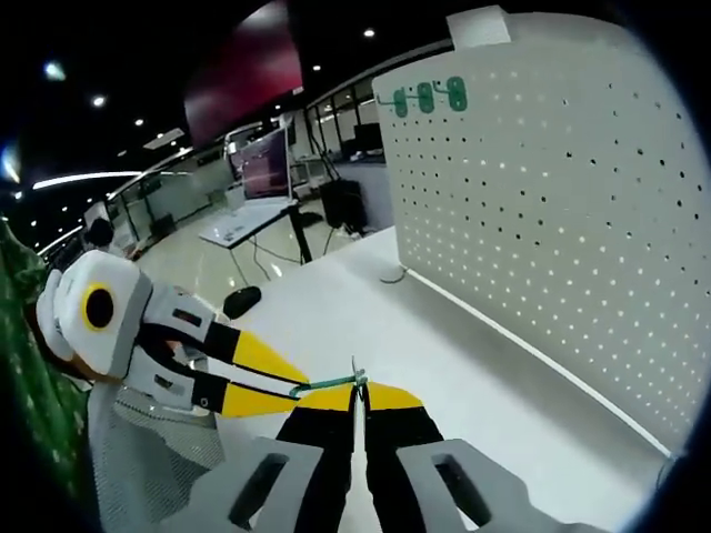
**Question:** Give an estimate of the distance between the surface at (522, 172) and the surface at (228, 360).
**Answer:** 296 millimeters

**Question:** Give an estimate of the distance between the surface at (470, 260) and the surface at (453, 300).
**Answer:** 93 millimeters

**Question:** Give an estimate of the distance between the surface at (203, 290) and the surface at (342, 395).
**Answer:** 2959 millimeters

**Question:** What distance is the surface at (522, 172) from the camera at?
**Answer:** 181 millimeters

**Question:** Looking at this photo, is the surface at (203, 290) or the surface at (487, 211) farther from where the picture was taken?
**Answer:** The surface at (203, 290)

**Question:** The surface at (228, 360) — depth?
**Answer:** 116 millimeters

